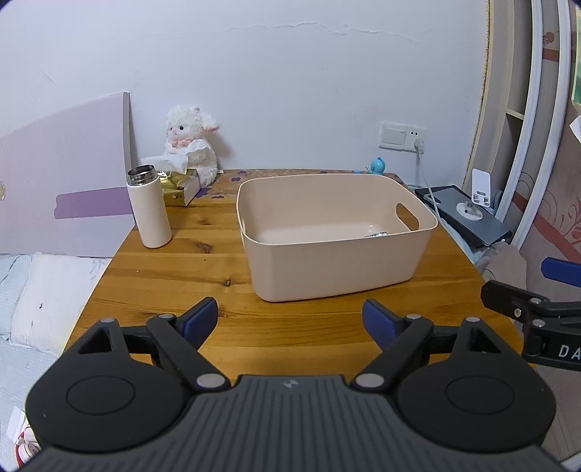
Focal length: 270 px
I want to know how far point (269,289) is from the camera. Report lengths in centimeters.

About 36 cm.

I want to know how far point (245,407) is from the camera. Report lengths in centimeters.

About 5 cm.

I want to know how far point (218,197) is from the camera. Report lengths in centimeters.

About 67 cm.

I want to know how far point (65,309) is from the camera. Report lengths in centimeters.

About 59 cm.

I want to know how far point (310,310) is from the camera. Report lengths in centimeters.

About 38 cm.

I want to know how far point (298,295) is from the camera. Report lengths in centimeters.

About 38 cm.

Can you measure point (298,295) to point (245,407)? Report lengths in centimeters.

About 33 cm.

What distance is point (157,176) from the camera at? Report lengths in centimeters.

About 44 cm.

